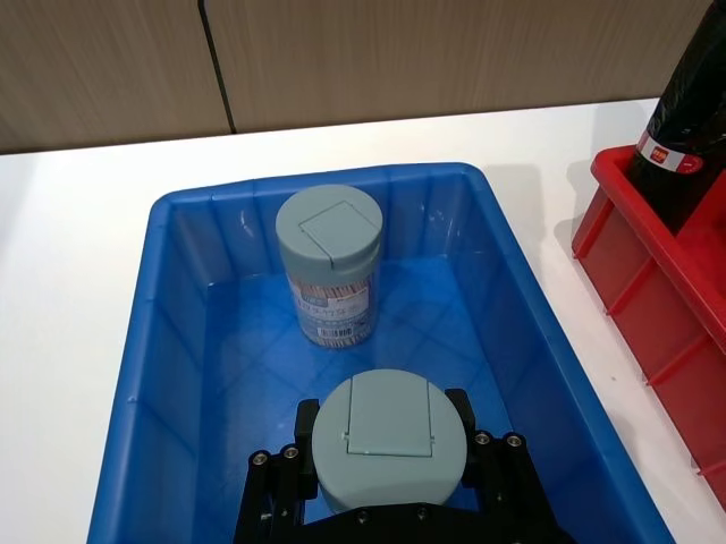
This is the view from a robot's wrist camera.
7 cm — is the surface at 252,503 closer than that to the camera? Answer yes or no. No.
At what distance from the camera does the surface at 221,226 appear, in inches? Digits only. 9.6
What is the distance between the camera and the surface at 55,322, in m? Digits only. 0.266
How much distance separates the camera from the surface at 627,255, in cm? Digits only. 24.8
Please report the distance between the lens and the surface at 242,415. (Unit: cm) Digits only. 22.4
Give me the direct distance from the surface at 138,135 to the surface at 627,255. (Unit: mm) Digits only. 382
